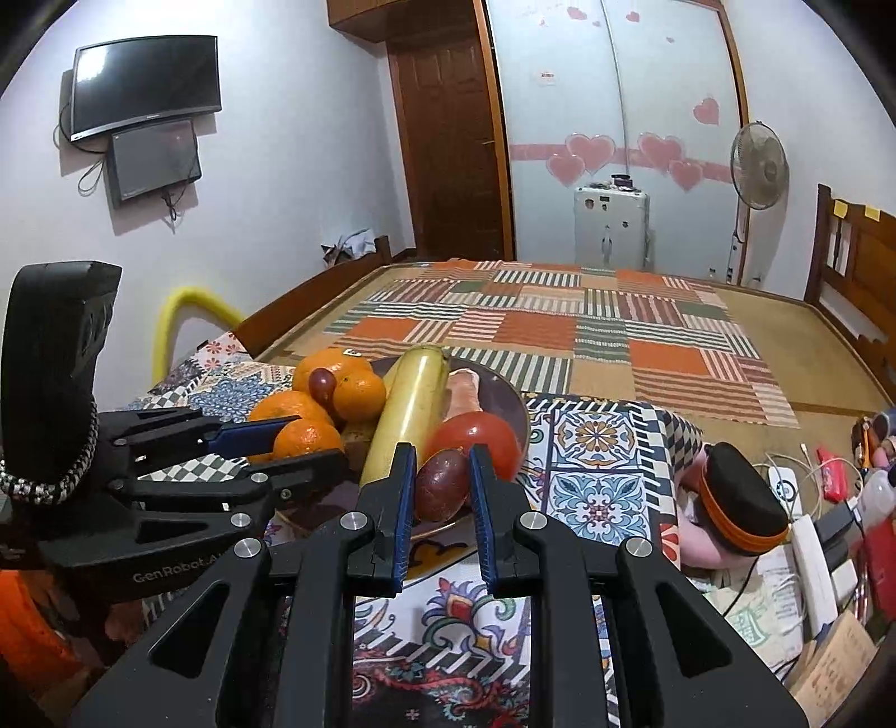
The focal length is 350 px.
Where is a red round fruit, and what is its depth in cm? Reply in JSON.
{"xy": [465, 430], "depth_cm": 16.5}
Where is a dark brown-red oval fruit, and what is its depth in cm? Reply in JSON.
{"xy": [443, 479], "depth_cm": 11.4}
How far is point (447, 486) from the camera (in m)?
0.114
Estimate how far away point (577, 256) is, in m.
1.592
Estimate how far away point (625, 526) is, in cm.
16.6
